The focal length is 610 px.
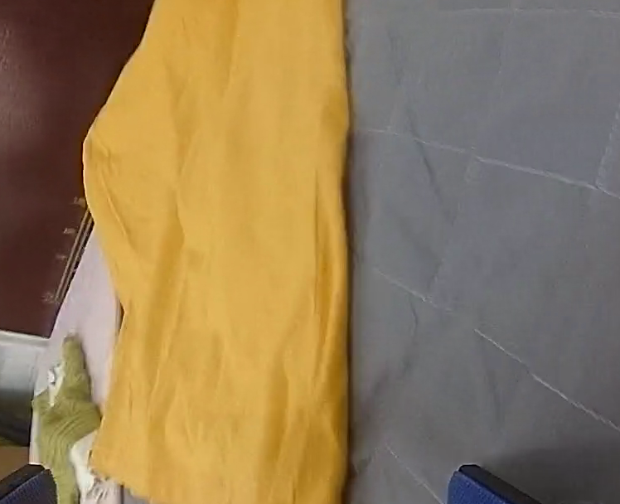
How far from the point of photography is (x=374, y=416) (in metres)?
0.205

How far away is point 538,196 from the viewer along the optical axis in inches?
6.34

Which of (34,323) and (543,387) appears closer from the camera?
(543,387)

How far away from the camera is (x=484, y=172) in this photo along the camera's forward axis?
183 mm

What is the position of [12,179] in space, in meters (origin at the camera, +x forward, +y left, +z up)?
(0.668, 0.344, 0.091)

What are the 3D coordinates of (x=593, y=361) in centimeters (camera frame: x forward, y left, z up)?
(13.4, -6.7, -2.4)

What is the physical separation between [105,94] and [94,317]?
0.890 feet

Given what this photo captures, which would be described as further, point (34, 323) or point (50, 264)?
point (34, 323)

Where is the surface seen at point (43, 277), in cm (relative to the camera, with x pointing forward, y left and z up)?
(86.6, 39.4, -3.3)

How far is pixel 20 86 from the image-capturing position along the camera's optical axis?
0.549 m

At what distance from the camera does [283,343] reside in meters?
0.260

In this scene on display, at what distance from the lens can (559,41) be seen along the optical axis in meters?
0.161

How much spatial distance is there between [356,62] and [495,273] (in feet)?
0.426

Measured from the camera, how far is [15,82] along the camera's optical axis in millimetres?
541

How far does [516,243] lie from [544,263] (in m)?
0.012

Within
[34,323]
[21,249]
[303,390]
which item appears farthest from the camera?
[34,323]

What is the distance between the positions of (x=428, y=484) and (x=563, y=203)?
3.51 inches

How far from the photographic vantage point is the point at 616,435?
123 millimetres

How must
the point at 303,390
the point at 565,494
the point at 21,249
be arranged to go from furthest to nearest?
1. the point at 21,249
2. the point at 303,390
3. the point at 565,494

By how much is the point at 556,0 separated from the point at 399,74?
80mm

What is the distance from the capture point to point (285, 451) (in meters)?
0.242

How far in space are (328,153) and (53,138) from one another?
46.4 cm

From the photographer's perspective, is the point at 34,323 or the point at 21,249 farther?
the point at 34,323
